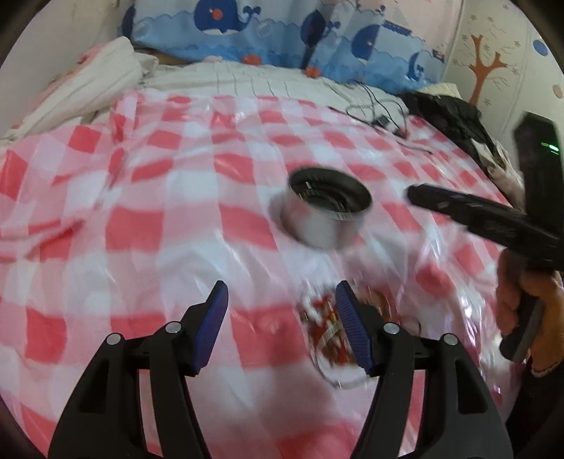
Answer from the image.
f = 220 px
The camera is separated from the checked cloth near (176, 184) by twenty-one centimetres.
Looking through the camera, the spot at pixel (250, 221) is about twenty-one centimetres away.
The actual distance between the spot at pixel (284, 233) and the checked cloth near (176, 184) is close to thirteen centimetres.
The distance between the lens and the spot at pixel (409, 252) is twenty-four centimetres.
